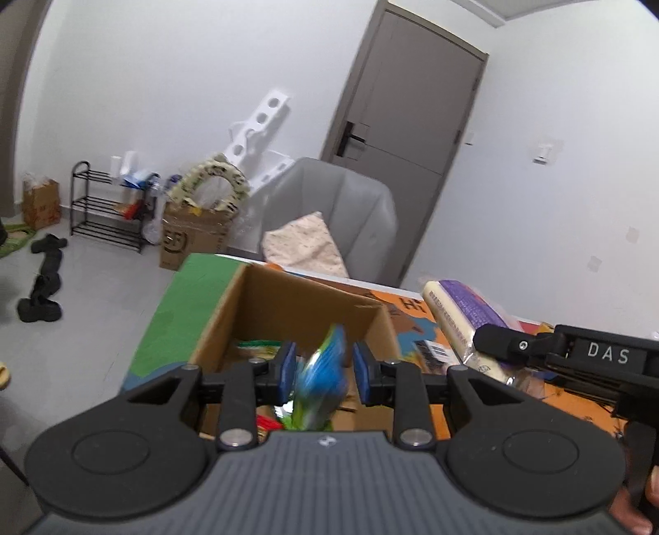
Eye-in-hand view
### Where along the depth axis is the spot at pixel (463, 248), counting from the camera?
65.2 in

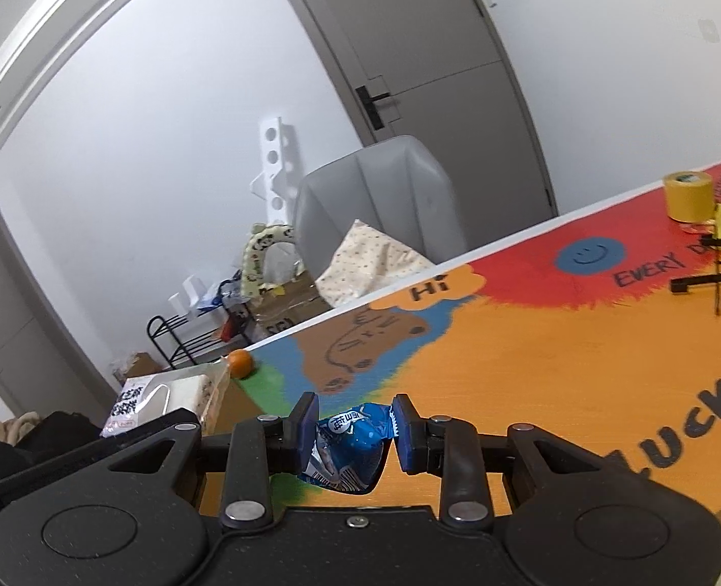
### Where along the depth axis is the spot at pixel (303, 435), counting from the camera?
4.1 in

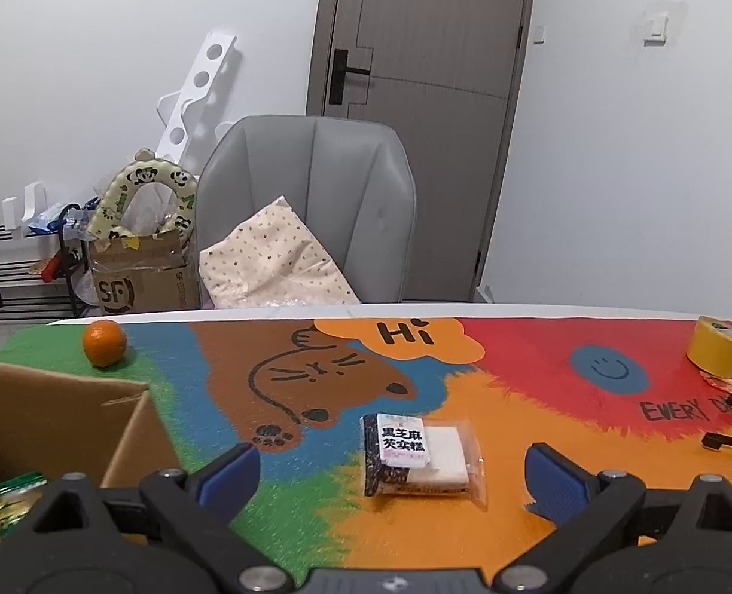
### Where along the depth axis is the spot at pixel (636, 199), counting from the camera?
41.9 in

